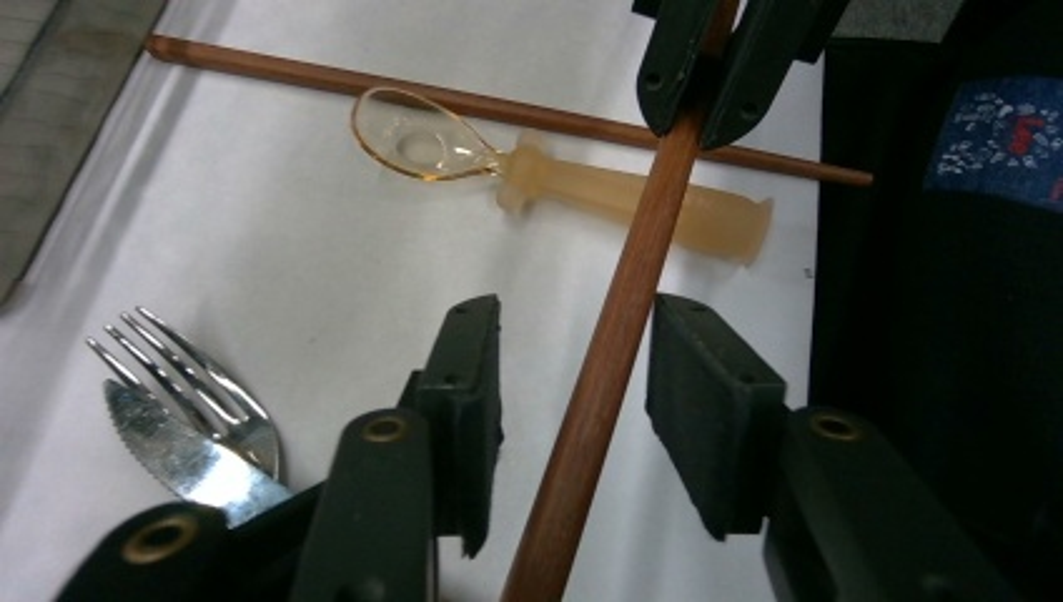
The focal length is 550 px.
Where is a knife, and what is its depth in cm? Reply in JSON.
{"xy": [194, 465], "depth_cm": 14.3}
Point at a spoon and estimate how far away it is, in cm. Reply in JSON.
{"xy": [412, 134], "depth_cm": 18.4}
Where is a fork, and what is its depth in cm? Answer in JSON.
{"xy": [226, 417], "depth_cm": 15.4}
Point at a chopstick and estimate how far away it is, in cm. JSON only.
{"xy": [179, 51], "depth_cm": 19.4}
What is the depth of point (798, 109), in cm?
18.2
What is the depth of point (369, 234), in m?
0.173
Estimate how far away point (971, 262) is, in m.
0.176
